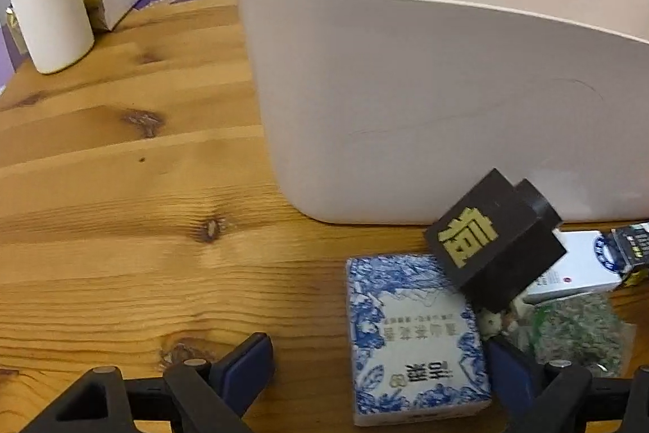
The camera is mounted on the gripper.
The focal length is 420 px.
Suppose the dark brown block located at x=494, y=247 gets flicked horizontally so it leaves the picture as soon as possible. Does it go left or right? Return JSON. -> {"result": "right"}
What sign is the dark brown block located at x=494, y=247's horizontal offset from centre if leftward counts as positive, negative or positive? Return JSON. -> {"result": "negative"}
